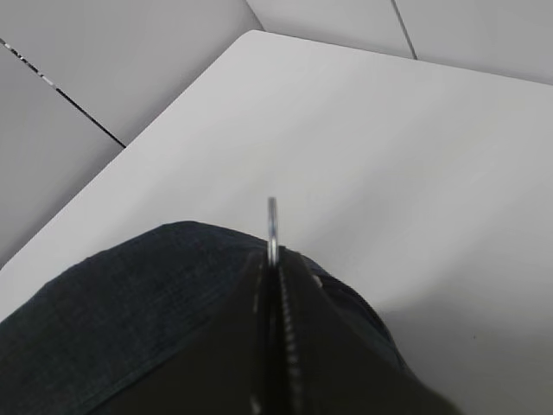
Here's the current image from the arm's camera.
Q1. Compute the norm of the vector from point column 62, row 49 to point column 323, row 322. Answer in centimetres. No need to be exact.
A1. Straight line: 69 centimetres.

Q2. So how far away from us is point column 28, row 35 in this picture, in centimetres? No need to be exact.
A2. That's 61 centimetres.

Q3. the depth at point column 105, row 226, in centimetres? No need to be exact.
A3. The camera is 61 centimetres from point column 105, row 226.

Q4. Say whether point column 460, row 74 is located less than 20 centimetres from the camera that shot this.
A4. nope

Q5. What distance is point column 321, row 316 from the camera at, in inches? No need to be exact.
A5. That's 3 inches.

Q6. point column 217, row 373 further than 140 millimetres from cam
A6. nope

